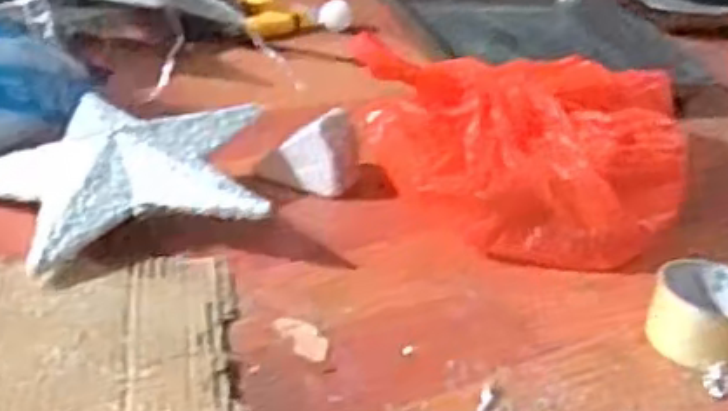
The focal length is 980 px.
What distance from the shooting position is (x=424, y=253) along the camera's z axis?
78.5cm

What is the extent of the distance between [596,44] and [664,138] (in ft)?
1.718

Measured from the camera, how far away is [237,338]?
2.127 feet

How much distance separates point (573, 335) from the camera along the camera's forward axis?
2.306 ft

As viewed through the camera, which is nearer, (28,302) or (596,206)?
(28,302)

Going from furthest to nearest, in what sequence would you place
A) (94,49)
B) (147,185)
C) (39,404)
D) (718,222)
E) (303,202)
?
(94,49) → (718,222) → (303,202) → (147,185) → (39,404)

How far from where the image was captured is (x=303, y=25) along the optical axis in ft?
4.194

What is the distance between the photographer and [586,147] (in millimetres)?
777

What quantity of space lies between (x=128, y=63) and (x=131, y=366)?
562 mm

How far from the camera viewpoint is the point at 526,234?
0.764 metres

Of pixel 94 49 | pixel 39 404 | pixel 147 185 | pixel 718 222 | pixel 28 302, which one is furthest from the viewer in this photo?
pixel 94 49

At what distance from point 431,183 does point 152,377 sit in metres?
0.272

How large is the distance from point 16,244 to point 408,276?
29.6 centimetres

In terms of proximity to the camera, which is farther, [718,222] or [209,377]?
[718,222]

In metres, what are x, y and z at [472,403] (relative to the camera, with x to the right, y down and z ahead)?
(0.068, 0.123, 0.611)

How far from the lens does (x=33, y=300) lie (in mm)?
658

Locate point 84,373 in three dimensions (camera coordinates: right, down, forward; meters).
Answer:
(-0.168, 0.101, 0.595)

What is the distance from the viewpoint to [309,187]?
0.845 meters

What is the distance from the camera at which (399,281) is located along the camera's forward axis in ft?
2.443

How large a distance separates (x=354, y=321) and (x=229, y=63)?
1.752ft

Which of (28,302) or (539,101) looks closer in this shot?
(28,302)

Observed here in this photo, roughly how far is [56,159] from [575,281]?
429mm

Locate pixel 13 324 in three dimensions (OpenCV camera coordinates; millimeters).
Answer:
(-223, 76, 631)
